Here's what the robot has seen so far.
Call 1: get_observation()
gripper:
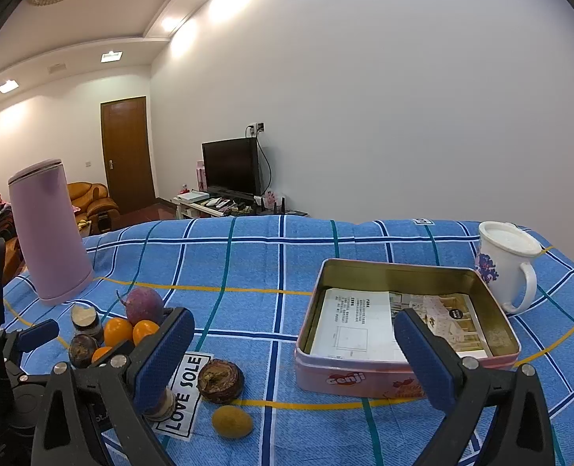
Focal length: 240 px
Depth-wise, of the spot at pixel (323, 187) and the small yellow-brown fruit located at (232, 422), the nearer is the small yellow-brown fruit located at (232, 422).
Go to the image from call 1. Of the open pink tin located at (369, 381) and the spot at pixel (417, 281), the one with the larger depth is the spot at pixel (417, 281).
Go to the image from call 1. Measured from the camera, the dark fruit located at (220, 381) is 162 millimetres away.
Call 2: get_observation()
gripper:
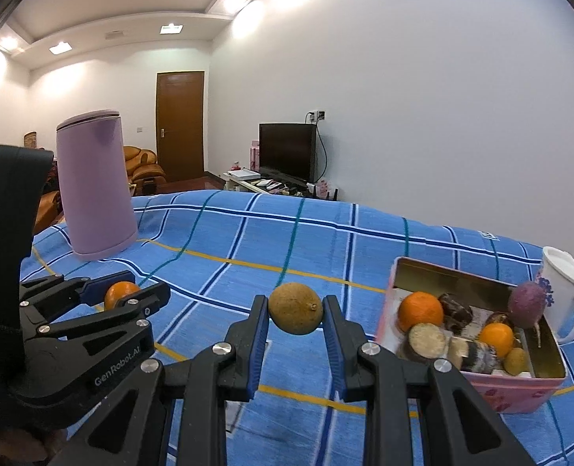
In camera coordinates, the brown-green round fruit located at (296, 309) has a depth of 107 millimetres.
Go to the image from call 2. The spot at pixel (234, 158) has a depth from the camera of 3185 millimetres.
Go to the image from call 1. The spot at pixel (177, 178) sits 3156 millimetres from the camera.
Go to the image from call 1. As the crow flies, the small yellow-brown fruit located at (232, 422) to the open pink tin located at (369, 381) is 104 millimetres.
